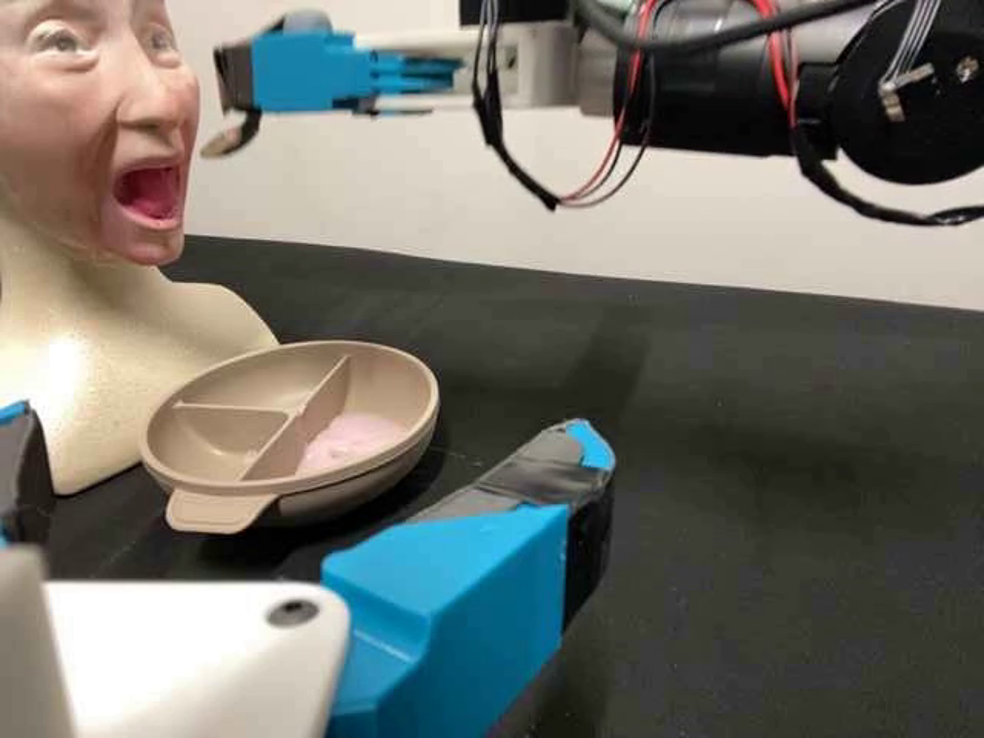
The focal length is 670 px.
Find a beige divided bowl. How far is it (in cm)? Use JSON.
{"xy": [223, 445], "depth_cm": 41.6}
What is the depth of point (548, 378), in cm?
48.7
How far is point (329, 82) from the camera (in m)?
0.306
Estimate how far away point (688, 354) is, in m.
0.507
